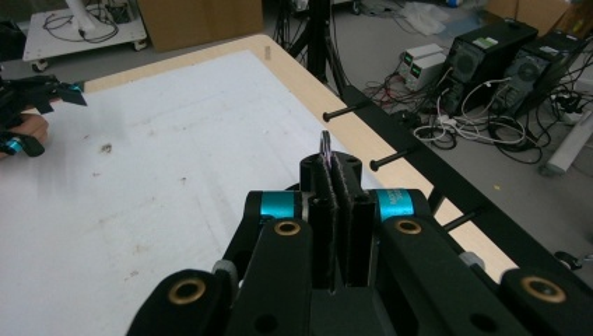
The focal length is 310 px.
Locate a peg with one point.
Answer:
(348,109)

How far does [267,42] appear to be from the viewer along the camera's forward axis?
77.0 cm

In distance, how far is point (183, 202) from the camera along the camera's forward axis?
16.93 inches

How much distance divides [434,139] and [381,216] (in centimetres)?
153.3

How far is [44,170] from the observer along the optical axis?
468 millimetres

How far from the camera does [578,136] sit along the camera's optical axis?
54.55 inches

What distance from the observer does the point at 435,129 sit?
4.967 feet

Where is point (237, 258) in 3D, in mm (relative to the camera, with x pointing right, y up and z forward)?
(-14, -22, 74)

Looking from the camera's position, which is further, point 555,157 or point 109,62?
point 109,62

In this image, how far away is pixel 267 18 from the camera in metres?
2.233

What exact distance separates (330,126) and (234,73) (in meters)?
0.246

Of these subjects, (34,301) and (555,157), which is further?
(555,157)

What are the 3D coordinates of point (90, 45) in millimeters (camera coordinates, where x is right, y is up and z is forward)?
(-1205, 713, 1763)

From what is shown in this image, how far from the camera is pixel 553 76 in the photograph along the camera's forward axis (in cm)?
140.4

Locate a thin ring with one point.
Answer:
(326, 143)

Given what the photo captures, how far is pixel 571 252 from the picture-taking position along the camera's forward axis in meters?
1.116

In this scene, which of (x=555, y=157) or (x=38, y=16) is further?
(x=38, y=16)

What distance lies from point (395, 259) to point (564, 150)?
5.640 ft

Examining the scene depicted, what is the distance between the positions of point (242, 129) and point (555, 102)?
185.3cm
